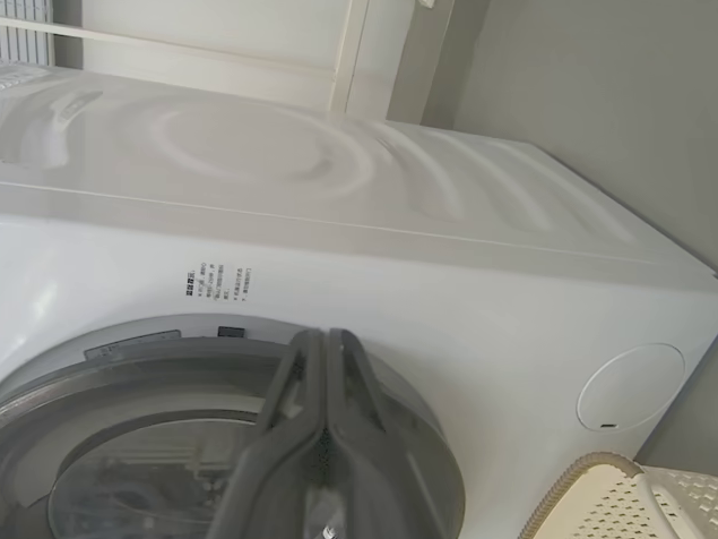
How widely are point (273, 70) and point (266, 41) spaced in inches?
2.57

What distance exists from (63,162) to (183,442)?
26.1cm

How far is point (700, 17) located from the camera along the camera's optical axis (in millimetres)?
627

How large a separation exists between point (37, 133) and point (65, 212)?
18.0 cm

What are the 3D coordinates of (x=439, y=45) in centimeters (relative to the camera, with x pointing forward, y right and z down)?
(115.3, 15.6, -44.6)

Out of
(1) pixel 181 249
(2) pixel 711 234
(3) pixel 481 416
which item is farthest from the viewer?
(2) pixel 711 234

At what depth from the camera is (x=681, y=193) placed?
627 mm

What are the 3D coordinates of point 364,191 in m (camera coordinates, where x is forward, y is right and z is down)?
(0.552, 0.003, -0.076)

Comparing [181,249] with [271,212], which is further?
[271,212]

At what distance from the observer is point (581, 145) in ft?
2.621

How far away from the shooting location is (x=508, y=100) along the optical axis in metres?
1.012

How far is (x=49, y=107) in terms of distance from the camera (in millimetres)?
577

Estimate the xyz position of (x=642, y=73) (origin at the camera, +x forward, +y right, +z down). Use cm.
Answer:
(70.4, 33.7, -23.4)

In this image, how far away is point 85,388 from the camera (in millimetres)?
377

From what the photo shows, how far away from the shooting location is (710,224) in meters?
0.584

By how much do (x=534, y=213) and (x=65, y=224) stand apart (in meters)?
0.457

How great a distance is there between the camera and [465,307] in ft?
1.501

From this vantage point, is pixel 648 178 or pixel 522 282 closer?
pixel 522 282

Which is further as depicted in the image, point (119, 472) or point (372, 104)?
point (372, 104)

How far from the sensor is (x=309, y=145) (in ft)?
2.229

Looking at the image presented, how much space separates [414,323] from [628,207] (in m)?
0.388

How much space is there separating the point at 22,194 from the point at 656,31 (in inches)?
27.56

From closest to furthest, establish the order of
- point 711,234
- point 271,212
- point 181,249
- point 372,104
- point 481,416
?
point 181,249 < point 271,212 < point 481,416 < point 711,234 < point 372,104
